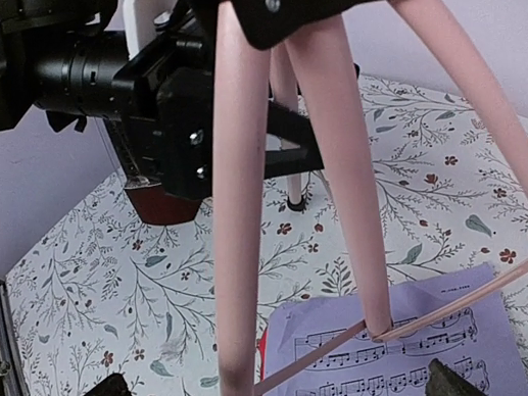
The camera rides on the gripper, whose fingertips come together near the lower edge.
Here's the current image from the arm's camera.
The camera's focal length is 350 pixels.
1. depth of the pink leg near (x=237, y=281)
9.9 cm.
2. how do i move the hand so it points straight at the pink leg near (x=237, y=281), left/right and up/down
Left 1.2 cm, up 2.8 cm.
